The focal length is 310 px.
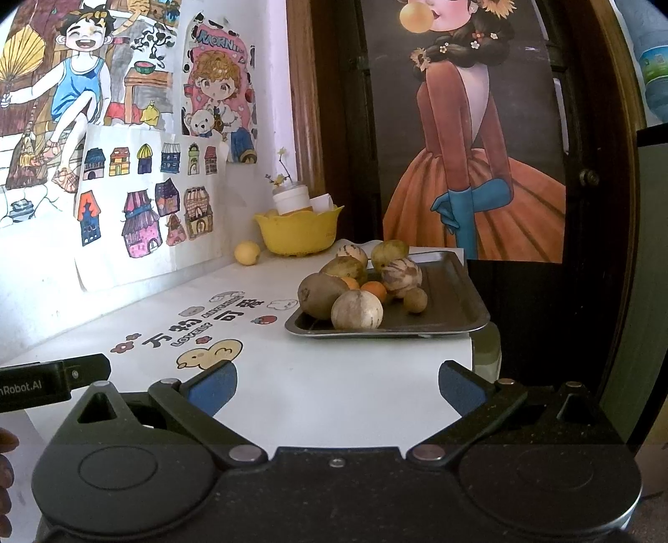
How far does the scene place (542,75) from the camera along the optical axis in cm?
63.4

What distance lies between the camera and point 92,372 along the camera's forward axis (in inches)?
5.66

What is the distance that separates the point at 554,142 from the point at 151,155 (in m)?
1.038

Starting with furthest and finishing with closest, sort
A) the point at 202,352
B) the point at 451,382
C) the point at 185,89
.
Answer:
the point at 185,89, the point at 202,352, the point at 451,382

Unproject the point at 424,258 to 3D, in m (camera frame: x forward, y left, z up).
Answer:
(0.529, -0.152, 0.052)

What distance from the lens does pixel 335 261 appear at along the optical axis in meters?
0.421

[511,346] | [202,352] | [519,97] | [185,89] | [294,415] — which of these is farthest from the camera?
[511,346]

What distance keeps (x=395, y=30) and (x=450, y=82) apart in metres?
0.267

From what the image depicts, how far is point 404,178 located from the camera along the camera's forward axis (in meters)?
0.917

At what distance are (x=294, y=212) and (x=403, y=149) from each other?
0.451m

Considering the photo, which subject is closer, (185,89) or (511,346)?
(185,89)

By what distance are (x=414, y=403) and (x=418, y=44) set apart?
1.038 metres

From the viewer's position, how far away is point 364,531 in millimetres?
36

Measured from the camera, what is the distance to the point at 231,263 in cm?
68.0

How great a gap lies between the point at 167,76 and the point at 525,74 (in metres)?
0.965

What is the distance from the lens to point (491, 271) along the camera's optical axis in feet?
2.964

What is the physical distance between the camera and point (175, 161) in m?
0.499

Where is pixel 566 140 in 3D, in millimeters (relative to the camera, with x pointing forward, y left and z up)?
(679, -697, 453)

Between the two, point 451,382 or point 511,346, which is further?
point 511,346

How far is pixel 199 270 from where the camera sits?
0.588 metres

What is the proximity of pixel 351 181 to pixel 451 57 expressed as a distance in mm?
547

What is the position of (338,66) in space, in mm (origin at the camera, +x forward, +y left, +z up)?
(846, -2, 740)

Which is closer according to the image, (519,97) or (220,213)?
(220,213)
